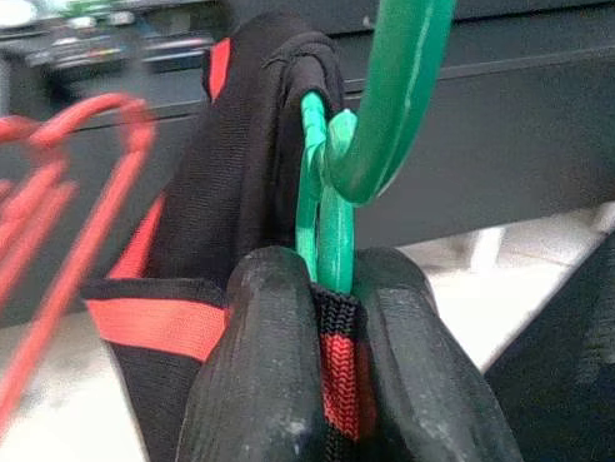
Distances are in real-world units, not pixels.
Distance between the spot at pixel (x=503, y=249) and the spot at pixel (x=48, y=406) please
101.0 centimeters
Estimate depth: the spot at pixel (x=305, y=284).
7.7 centimeters
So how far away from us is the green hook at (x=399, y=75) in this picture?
5.8 centimeters
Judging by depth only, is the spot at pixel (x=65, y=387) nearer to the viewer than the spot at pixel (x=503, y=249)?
Yes
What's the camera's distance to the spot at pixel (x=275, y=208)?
12.3 centimeters
